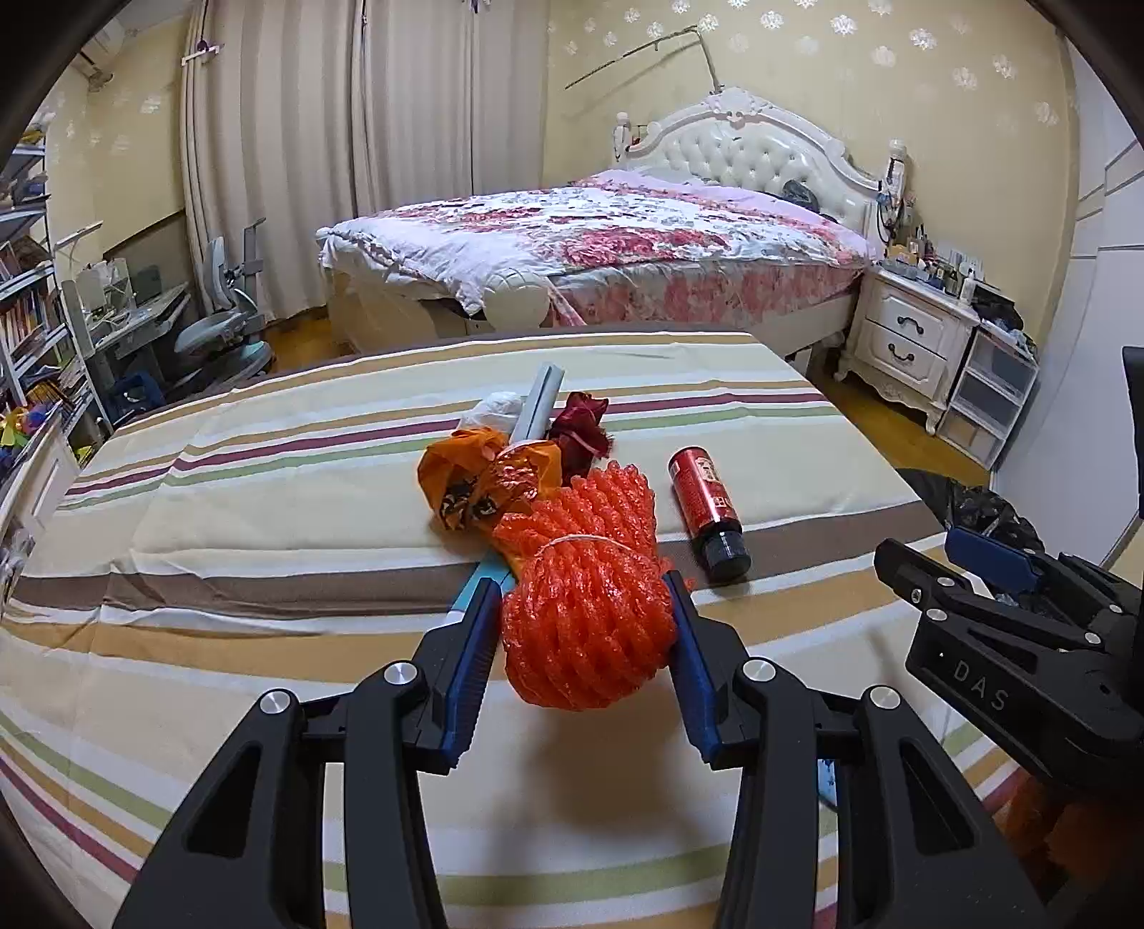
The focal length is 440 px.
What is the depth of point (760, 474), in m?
0.239
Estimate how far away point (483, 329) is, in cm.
60.0
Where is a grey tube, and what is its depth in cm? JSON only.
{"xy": [539, 399], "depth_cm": 23.3}
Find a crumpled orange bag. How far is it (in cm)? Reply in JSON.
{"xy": [485, 479], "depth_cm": 18.1}
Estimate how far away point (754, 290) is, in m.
0.954
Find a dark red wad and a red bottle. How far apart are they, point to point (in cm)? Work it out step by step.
Dark red wad: at (583, 428), depth ~ 22.6 cm
Red bottle: at (707, 510), depth ~ 19.2 cm
Difference across the image ~ 6.9 cm
Depth difference = 22.6 - 19.2 = 3.4 cm
Straight-line distance = sqrt(difference across the image**2 + depth difference**2) = sqrt(6.9**2 + 3.4**2) = 7.7 cm
